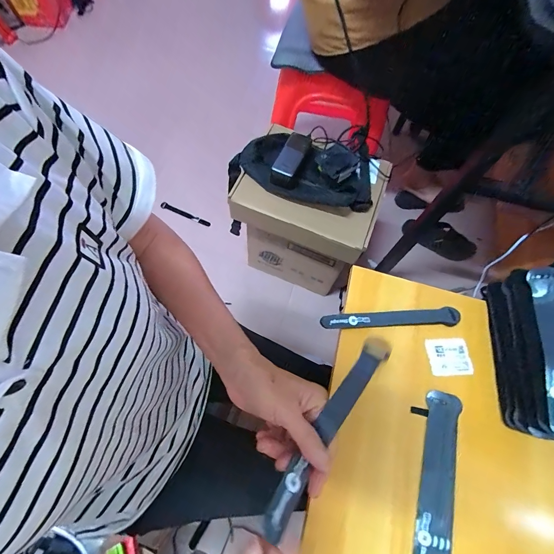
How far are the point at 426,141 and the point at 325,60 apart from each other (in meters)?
0.39

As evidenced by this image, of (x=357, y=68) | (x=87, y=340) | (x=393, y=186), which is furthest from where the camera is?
(x=393, y=186)

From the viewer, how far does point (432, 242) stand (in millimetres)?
1163

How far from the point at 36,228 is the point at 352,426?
1.256ft

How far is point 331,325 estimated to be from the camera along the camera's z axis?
42.2cm

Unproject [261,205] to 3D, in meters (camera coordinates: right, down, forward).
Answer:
(-0.034, -0.162, 0.684)

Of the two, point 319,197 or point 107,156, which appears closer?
point 107,156

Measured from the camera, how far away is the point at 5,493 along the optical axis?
17.3cm

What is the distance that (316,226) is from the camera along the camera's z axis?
669mm

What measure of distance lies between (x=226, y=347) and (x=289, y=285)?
749 millimetres

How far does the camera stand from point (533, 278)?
0.40 m

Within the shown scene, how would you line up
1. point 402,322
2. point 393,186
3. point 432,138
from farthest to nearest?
point 393,186
point 432,138
point 402,322

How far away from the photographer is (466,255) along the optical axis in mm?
1109

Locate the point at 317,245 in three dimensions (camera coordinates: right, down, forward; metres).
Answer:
(0.095, -0.073, 0.704)

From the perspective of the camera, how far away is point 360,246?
65.4 cm

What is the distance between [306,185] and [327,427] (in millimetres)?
530

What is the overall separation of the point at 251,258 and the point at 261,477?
635 millimetres

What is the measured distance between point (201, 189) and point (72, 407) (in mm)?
2017

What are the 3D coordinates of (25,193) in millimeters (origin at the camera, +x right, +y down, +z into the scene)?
(-137, -46, 165)

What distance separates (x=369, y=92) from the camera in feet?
2.33

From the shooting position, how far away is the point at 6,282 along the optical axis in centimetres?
14.1

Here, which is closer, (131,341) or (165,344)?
(131,341)
